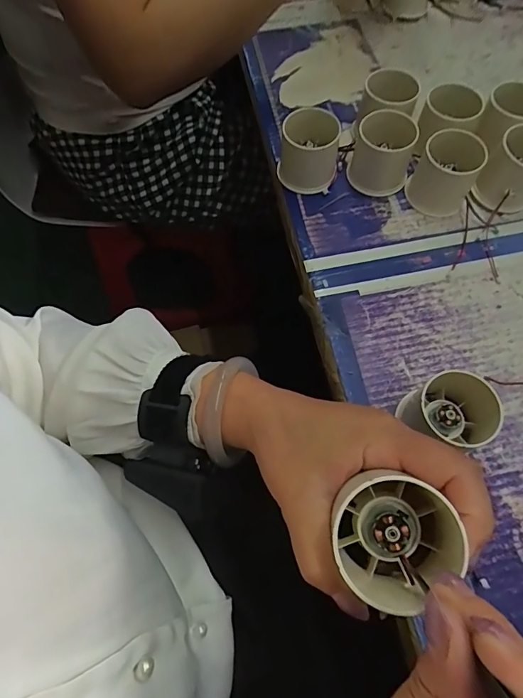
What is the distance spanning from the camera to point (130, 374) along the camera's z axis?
276 mm

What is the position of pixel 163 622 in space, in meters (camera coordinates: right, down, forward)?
(-0.051, 0.143, 0.222)

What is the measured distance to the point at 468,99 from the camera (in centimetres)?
37.7

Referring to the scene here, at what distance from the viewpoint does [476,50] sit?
0.484 meters

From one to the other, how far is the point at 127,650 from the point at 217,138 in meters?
0.605

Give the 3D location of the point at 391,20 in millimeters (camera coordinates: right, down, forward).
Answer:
(157, -397, 513)

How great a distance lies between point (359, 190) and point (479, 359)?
0.619 ft

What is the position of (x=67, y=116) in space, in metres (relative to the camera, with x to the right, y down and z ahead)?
(-0.255, -0.304, 0.556)

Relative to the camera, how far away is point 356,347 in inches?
13.39

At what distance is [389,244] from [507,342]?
5.03 inches

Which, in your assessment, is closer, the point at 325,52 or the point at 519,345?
the point at 519,345

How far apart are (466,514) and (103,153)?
1.944 feet

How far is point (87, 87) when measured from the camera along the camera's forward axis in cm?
52.1

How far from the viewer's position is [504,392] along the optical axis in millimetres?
324

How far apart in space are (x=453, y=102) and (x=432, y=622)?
409mm

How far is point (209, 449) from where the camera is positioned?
0.266 meters

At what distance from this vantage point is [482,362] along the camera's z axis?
0.333m

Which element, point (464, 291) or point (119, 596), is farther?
point (464, 291)

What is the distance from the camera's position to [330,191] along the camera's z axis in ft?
1.320

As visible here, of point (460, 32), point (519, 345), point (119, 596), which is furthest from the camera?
point (460, 32)

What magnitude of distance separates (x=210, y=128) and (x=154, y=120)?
77mm

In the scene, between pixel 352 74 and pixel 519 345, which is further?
pixel 352 74

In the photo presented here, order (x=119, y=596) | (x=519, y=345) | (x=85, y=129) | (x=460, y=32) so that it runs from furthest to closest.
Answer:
(x=85, y=129)
(x=460, y=32)
(x=519, y=345)
(x=119, y=596)
